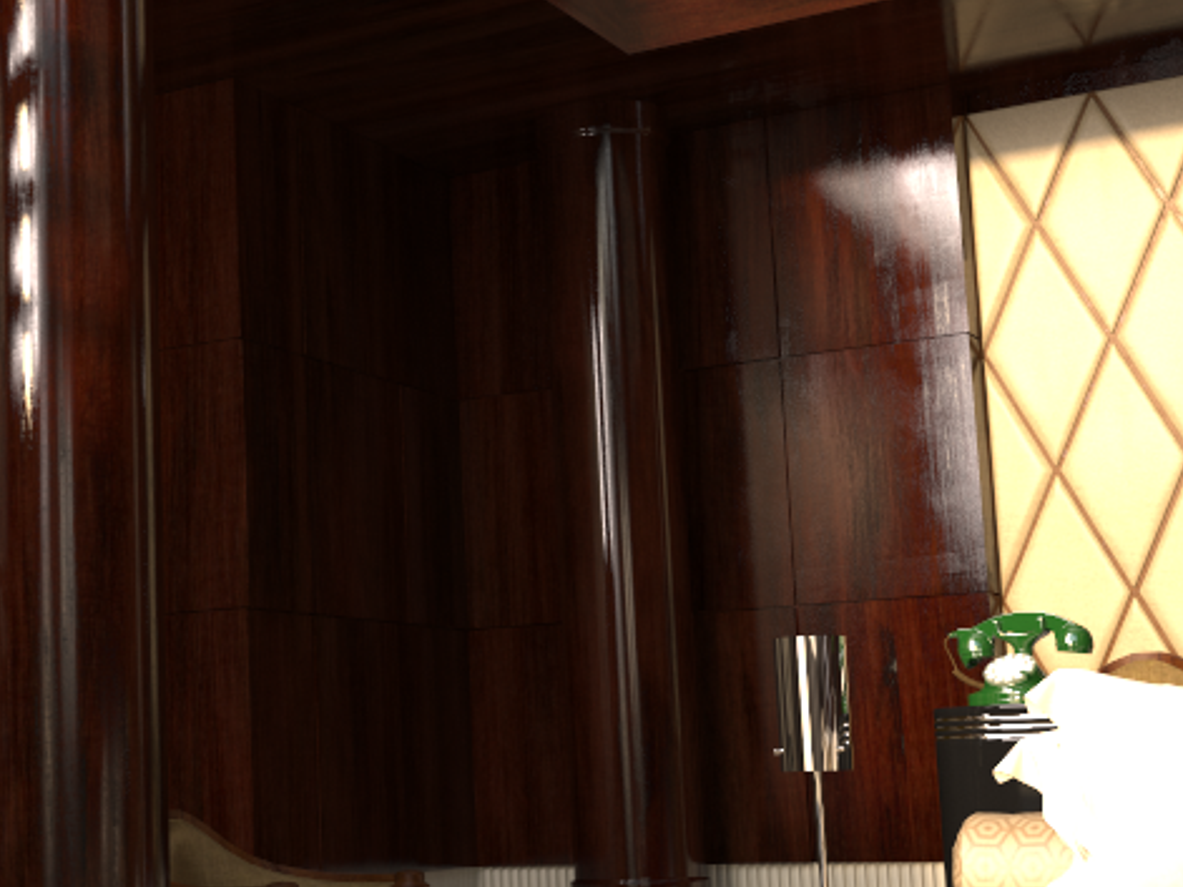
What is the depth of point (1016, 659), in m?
3.048
